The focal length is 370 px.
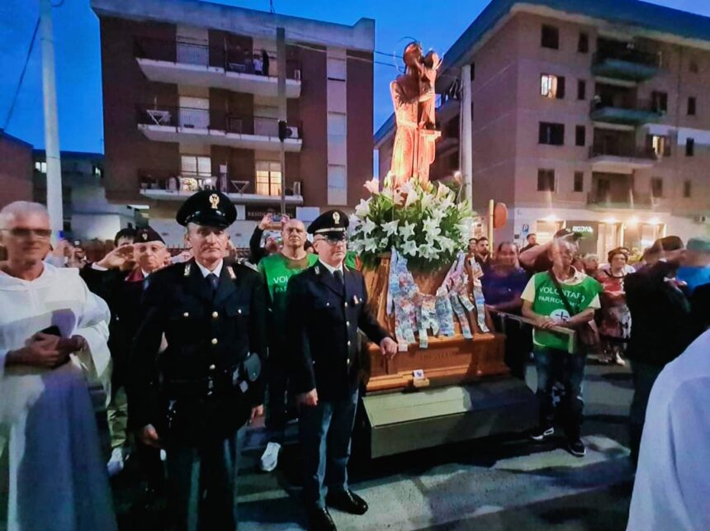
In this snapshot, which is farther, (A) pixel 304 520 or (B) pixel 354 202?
(B) pixel 354 202

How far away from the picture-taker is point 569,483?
2787 mm

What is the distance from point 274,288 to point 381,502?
187cm

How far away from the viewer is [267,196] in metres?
17.0

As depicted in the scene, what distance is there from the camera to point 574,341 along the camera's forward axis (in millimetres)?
3072

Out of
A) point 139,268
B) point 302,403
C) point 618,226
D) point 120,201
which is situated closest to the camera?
point 302,403

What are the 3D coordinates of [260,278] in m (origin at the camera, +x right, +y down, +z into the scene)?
(-0.57, 0.08, 2.24)

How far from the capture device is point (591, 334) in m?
3.13

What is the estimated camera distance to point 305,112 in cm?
1783

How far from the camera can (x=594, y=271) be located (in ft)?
20.9

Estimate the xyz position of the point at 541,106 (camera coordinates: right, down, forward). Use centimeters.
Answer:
(905, -767, 1797)

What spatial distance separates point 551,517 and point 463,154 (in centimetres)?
746

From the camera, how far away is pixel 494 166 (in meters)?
19.5

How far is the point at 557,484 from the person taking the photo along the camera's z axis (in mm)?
2775

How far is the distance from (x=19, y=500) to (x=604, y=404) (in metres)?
5.05

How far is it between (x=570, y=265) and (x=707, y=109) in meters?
26.1

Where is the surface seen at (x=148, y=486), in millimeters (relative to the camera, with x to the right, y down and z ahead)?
(-1463, 1566, 2627)

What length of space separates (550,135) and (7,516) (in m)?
21.4

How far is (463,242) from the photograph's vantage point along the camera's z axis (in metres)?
3.19

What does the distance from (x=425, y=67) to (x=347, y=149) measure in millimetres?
15430

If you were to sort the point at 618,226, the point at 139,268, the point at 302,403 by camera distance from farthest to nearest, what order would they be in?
the point at 618,226
the point at 139,268
the point at 302,403

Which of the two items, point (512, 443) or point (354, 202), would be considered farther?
point (354, 202)

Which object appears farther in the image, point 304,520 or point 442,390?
point 442,390
